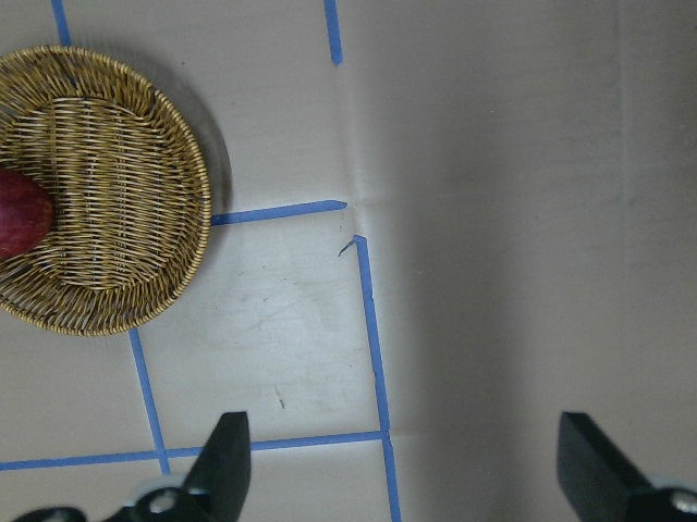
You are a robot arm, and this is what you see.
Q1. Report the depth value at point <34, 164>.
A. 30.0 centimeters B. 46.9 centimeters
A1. B

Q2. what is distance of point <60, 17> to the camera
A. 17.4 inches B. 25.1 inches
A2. A

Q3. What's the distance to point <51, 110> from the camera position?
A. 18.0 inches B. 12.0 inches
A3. A

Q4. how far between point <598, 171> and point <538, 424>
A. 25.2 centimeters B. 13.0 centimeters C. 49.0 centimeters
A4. A

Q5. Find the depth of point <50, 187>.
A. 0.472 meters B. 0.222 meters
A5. A

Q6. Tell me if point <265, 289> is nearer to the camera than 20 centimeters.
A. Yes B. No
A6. B

